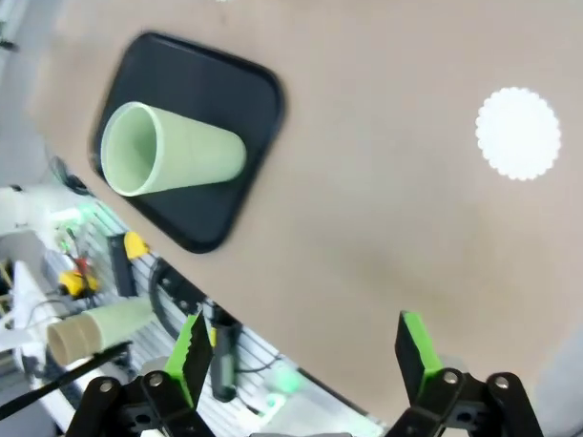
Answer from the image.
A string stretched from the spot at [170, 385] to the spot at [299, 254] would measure thirteen inches.
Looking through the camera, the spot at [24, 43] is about eighty-four inches away.
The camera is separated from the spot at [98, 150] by twenty-one inches.
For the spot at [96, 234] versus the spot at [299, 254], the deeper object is the spot at [96, 234].
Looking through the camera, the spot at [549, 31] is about ten inches away.
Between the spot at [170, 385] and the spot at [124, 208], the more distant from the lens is the spot at [124, 208].
